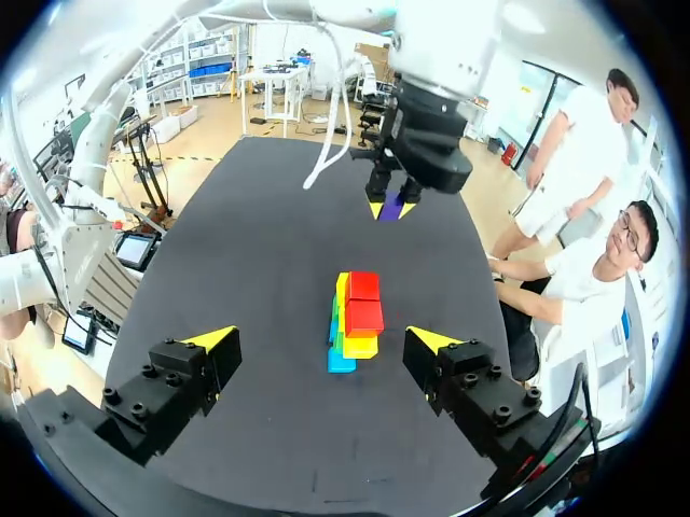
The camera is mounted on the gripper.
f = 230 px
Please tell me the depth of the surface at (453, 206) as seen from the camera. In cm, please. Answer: It's about 52.4 centimetres away.
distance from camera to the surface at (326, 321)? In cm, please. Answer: Around 31.2 centimetres.
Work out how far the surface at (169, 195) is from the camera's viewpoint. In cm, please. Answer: The camera is 145.0 centimetres from the surface at (169, 195).
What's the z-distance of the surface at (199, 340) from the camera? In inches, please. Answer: Around 3.1 inches.
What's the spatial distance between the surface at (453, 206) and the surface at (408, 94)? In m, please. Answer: About 0.435 metres.
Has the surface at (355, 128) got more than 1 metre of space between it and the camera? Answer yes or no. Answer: yes
